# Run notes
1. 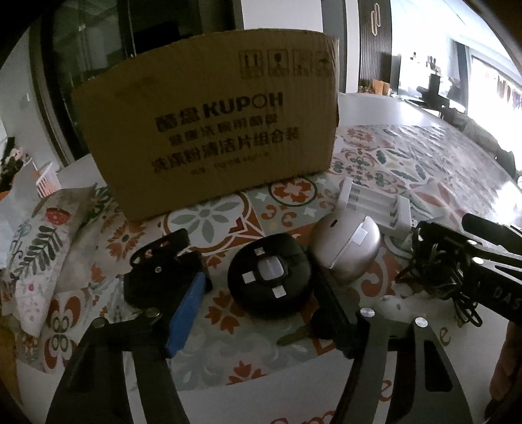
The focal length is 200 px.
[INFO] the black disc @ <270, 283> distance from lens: 10.9 centimetres.
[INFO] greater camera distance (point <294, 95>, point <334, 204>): Point <334, 204>.
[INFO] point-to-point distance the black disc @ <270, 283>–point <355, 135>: 30.3 centimetres.
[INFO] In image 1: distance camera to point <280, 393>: 8.4 centimetres.
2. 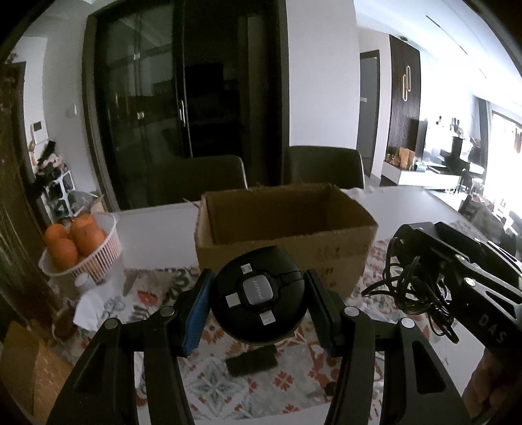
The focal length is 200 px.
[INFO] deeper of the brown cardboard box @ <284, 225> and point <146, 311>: The brown cardboard box @ <284, 225>.
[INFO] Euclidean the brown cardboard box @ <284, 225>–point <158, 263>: 27.9 centimetres.
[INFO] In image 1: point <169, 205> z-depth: 17.9 centimetres.
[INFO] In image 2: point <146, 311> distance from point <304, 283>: 26.5 centimetres.
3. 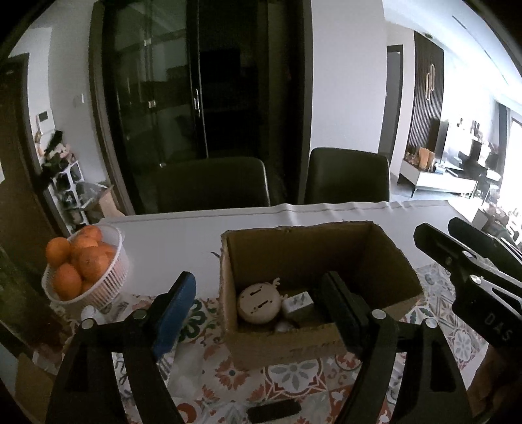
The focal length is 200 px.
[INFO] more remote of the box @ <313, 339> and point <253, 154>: Point <253, 154>.
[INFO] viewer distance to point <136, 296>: 33.3 centimetres.
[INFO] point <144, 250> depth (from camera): 44.2 centimetres.
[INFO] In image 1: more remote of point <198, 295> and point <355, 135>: Point <355, 135>.
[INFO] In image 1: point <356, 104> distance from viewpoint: 44.1 centimetres.
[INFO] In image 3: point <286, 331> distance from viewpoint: 15.2 centimetres.
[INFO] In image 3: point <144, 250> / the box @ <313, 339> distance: 43.6 centimetres.
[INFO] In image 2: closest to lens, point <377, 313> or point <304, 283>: Point <304, 283>.
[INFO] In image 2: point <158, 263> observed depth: 39.0 centimetres.
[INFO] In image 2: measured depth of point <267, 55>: 115.7 centimetres.
